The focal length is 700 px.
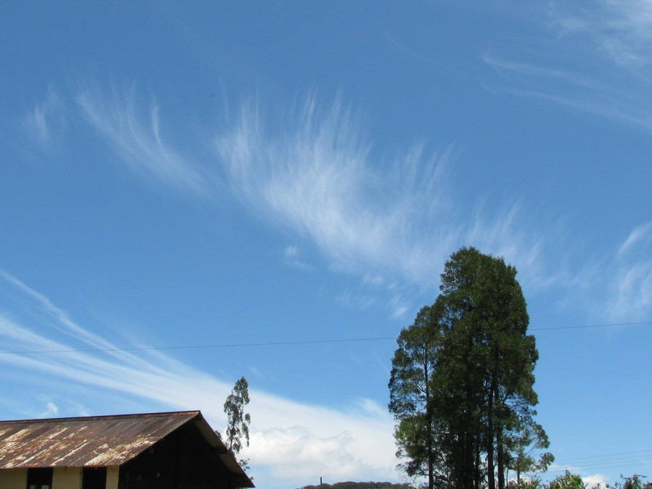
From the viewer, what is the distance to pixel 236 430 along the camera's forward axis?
167 feet

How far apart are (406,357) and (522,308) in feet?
21.2

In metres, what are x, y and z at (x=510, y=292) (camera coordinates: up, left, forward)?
(-2.46, -9.35, 36.21)

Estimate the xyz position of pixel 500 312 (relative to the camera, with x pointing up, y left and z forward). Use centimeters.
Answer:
(-346, -880, 3584)

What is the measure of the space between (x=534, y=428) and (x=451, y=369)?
15.6ft

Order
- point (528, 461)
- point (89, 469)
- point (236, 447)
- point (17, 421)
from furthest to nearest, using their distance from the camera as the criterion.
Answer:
point (236, 447) → point (528, 461) → point (17, 421) → point (89, 469)

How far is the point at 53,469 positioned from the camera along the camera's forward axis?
2200 centimetres

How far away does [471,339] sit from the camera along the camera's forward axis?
35480 millimetres

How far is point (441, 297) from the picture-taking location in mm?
37260

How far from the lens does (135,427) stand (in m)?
24.5

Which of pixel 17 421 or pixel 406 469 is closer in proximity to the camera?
pixel 17 421

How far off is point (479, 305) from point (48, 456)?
21917 millimetres

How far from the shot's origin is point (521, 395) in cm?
3454

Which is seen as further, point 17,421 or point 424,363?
point 424,363

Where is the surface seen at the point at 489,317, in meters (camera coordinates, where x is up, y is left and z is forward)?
(-3.70, -8.18, 35.75)

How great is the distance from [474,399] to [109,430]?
18.0 metres

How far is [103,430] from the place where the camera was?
2502 cm

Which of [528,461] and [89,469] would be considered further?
[528,461]

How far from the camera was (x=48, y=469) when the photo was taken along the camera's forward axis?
874 inches

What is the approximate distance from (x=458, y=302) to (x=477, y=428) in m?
6.44

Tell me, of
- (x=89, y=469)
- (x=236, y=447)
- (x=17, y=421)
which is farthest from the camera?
(x=236, y=447)

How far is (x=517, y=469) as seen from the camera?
34027 mm

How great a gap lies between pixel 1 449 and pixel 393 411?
20.1m
